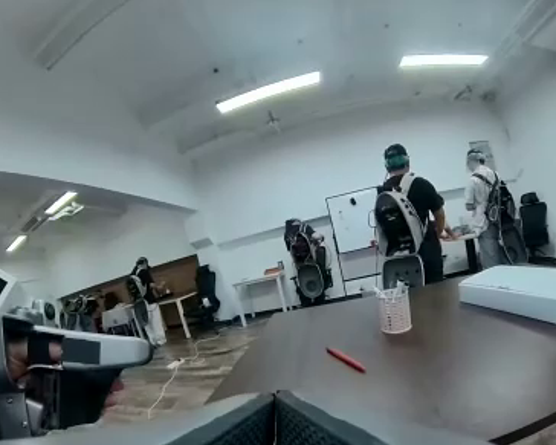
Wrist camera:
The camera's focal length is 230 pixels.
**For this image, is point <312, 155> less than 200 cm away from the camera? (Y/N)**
N

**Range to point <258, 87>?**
254 cm

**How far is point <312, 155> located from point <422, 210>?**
265 cm

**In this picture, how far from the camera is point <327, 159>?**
384 cm

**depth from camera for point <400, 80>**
332 cm

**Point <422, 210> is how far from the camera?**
150 cm

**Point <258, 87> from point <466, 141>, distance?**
345 cm

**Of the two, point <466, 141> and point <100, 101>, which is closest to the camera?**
Point <100, 101>

